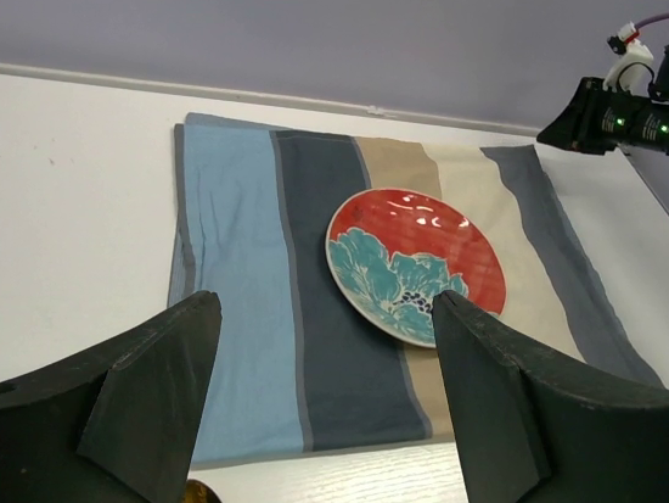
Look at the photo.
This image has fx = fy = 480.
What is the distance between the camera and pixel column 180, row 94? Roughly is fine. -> Approx. 25 in
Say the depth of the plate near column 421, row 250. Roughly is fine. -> Approx. 22 in
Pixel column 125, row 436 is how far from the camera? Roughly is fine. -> Approx. 3 in
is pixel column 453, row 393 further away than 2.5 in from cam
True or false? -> True
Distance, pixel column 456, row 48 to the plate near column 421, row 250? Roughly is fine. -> Approx. 13 in
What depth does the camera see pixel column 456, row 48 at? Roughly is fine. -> Approx. 27 in
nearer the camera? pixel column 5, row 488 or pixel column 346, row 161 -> Pixel column 5, row 488
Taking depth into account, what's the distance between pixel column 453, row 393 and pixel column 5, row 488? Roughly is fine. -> Approx. 4 in
